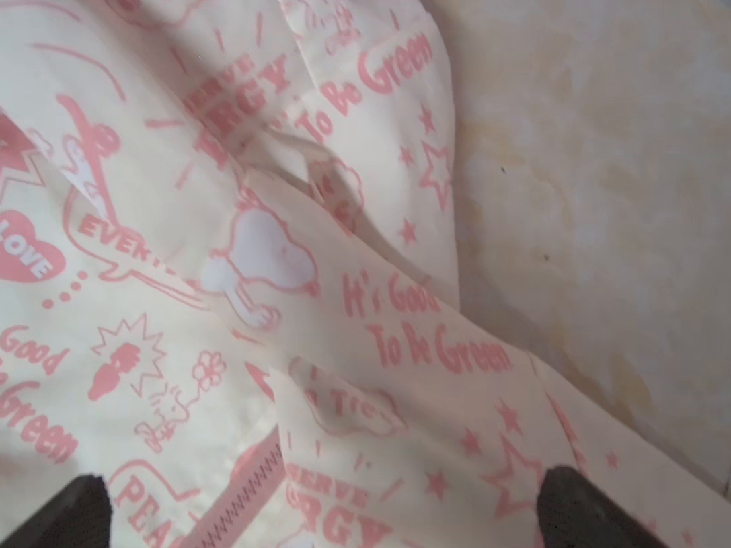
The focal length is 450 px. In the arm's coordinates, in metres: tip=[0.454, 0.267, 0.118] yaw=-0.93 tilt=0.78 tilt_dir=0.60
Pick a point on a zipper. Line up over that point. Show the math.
Zipper: pixel (220, 530)
Spot straight below the gripper: (310, 462)
Gap right in the picture ~ -0.037 m
Gap up in the picture ~ -0.024 m
Picture right, in the arm's axes = (cos(yaw), sin(yaw)) = (cos(-0.93), sin(-0.93)) = (0.598, -0.802)
Picture up, in the arm's axes = (-sin(yaw), cos(yaw)) = (0.802, 0.598)
Move = gap right * picture right + gap up * picture up = -0.037 * (0.598, -0.802) + (-0.024) * (0.802, 0.598) = (-0.041, 0.015) m
New position = tip + move = (0.454, 0.267) + (-0.041, 0.015) = (0.413, 0.282) m
Distance to move = sqrt((-0.041)**2 + 0.015**2) = 0.044 m
Lined up already (within 0.02 m)? 0.044 >= 0.02, so no
